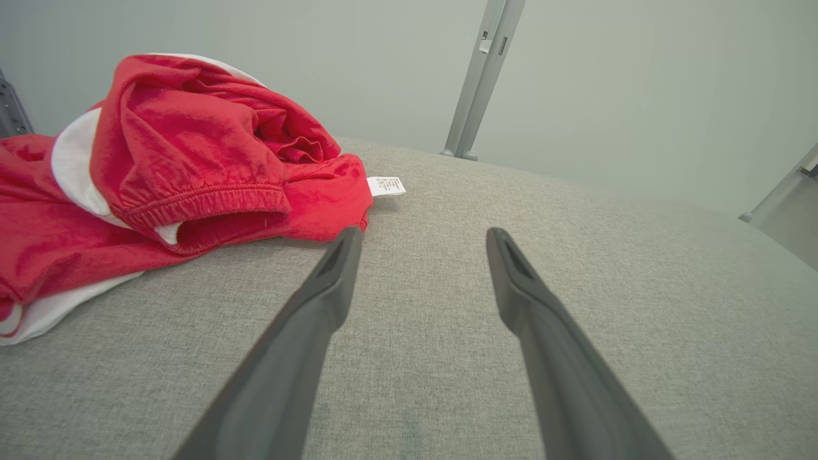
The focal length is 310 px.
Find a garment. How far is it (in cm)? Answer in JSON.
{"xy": [178, 166], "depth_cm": 16.9}
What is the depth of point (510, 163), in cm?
80.3
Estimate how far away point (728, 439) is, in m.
0.188
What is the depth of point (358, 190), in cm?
26.5
